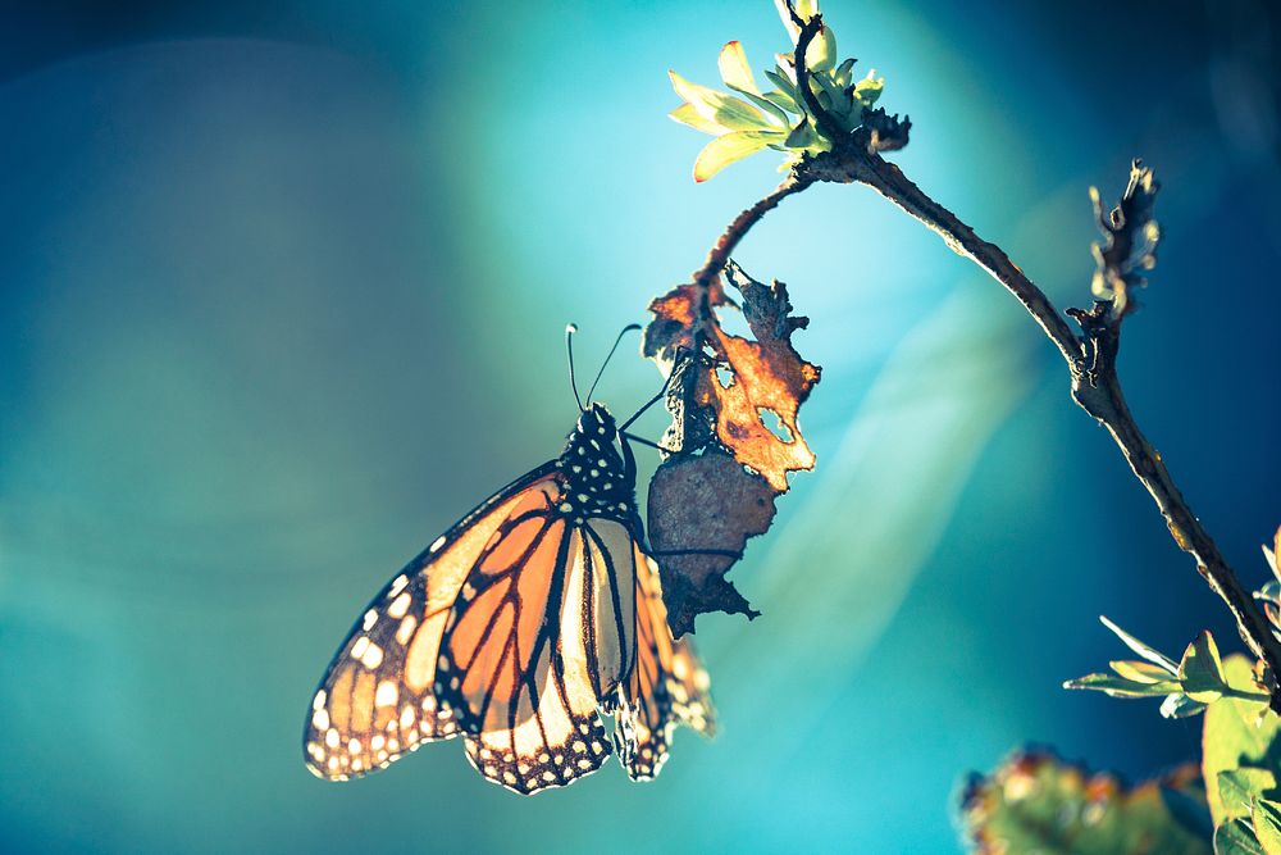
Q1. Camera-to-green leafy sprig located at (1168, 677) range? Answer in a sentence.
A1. From the lens, the green leafy sprig located at (1168, 677) is about 4.3 inches away.

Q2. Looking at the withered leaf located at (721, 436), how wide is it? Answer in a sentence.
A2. A gripper closing on the withered leaf located at (721, 436) needs an opening of about 0.8 inches.

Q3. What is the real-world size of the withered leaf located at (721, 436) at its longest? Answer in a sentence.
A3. The longest visible dimension of the withered leaf located at (721, 436) is 2.0 inches.

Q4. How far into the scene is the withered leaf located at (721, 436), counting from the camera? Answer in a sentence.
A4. The camera is separated from the withered leaf located at (721, 436) by 5.7 inches.

